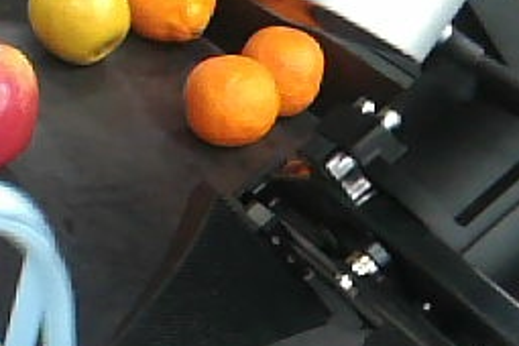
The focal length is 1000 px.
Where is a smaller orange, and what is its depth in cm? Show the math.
Position in the image: (231, 96)
Edge pixels: (186, 100), (277, 100)
Apparent size = 277 - 186 = 91 px
True size: about 7.0 cm
Depth = focal length * true size / apparent size = 1000 * 7.0 / 91 = 76.9 cm
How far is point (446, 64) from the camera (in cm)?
23.5
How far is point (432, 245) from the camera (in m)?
0.236
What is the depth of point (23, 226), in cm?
26.8
